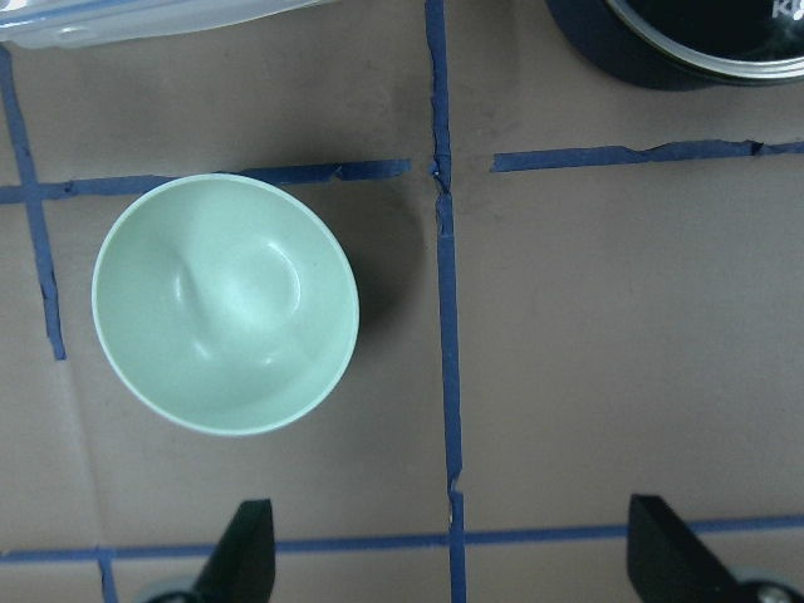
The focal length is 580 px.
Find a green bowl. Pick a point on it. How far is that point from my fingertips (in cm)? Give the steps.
Where the fingertips would meet: at (448, 515), depth ≈ 16.0 cm
Green bowl: at (224, 292), depth ≈ 33.9 cm
Forward = object depth − fingertip depth = 33.9 − 16.0 = 17.9 cm
Right of the fingertips ≈ -11.9 cm
Down from the fingertips ≈ -6.3 cm
Distance = √(forward² + right² + down²) = √(17.9² + (-11.9)² + (-6.3)²) = 22.4 cm
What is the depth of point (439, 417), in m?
0.360
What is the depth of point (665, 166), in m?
0.321
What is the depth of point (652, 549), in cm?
13.2
